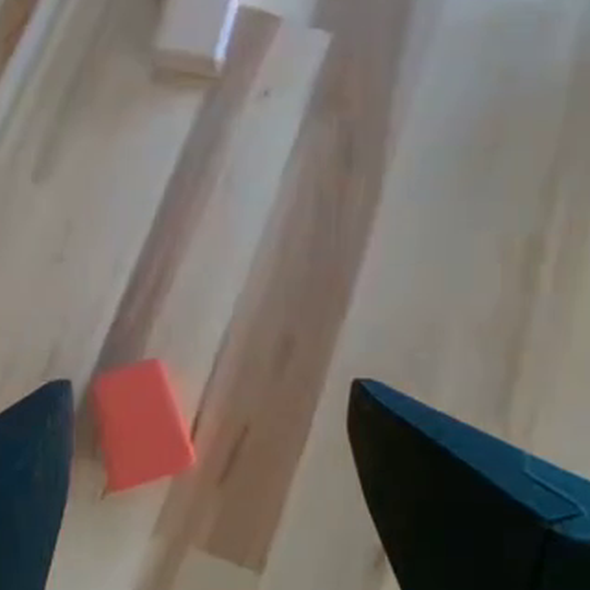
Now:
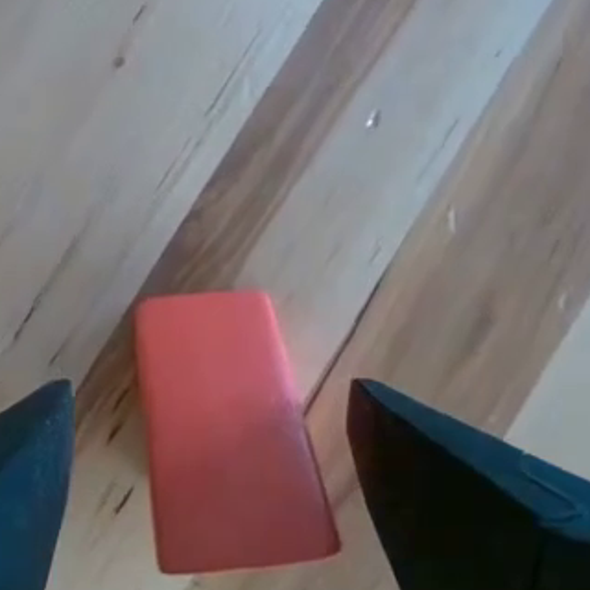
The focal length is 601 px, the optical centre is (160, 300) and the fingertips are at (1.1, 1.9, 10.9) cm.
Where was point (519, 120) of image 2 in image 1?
[277, 249]
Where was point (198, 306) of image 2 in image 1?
[121, 372]
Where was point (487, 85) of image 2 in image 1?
[256, 233]
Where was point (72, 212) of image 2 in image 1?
[48, 337]
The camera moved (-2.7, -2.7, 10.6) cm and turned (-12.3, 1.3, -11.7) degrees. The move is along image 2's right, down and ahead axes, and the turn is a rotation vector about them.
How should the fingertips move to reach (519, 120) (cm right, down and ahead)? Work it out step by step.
In image 1: (277, 249)
Lens distortion: small
Corrected for the turn = (277, 249) rotated by (12.3, -1.3, 11.7) degrees = (289, 141)
Shift in x = 289 - 519 = -230 px
Pixels from centre = 289 - 160 = 129 px
Depth = (focal length * move right - pixels from centre * move ahead) / shift = (601 * (-2.7) - 129 * 10.6) / (-230) = (-1622.7 - 1367.4) / (-230) = -2990.1 / (-230) = 13.0 cm
Right of the camera = (x - centre x) * depth / focal length = (519 - 160) * 13.0 / 601 = 7.8 cm
Down from the camera = (y - centre y) * depth / focal length = (120 - 300) * 13.0 / 601 = -3.9 cm
From the fingertips = (right, down, depth) - fingertips = (7.8, -3.9, 13.0) - (1.1, 1.9, 10.9) = (6.7, -5.8, 2.1) cm
Between the fingers? no
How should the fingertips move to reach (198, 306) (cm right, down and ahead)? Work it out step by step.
In image 1: (121, 372)
Lens distortion: small
Corrected for the turn = (121, 372) rotated by (12.3, -1.3, 11.7) degrees = (107, 233)
Shift in x = 107 - 198 = -91 px
Pixels from centre = 107 - 160 = -53 px
Depth = (focal length * move right - pixels from centre * move ahead) / shift = (601 * (-2.7) - (-53) * 10.6) / (-91) = (-1622.7 - (-561.8)) / (-91) = -1060.9 / (-91) = 11.7 cm
Right of the camera = (x - centre x) * depth / focal length = (198 - 160) * 11.7 / 601 = 0.7 cm
Down from the camera = (y - centre y) * depth / focal length = (306 - 300) * 11.7 / 601 = 0.1 cm
From the fingertips = (right, down, depth) - fingertips = (0.7, 0.1, 11.7) - (1.1, 1.9, 10.9) = (-0.4, -1.8, 0.8) cm
Between the fingers? maybe
